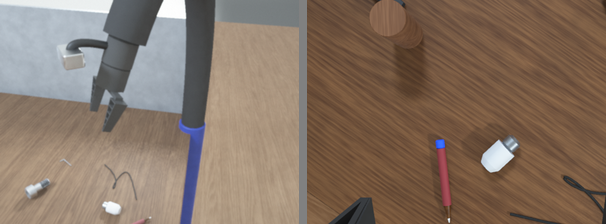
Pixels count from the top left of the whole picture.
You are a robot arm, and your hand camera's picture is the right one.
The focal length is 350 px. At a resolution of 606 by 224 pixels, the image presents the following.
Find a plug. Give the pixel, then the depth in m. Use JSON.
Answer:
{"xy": [499, 153], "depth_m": 0.358}

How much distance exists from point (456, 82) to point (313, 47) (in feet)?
0.54

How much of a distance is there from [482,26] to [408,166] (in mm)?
175

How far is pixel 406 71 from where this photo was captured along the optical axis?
390 mm

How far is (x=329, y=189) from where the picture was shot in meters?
0.41

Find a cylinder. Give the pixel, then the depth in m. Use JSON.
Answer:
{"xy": [395, 23], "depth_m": 0.314}

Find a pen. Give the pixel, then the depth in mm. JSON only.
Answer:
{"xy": [444, 177], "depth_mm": 380}

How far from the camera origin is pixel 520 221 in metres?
0.38

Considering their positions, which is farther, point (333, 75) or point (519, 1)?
point (333, 75)

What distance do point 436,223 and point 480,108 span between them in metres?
0.14

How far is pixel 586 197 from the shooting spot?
1.226 ft

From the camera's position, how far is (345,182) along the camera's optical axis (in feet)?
1.32

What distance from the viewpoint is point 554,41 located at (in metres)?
0.37

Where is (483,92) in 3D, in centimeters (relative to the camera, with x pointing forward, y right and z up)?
(38.2, 3.0, 2.1)

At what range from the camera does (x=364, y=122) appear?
0.40 metres

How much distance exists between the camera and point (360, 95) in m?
0.40

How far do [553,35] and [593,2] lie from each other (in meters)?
0.05

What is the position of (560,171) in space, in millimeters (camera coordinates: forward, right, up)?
(376, 114, -64)
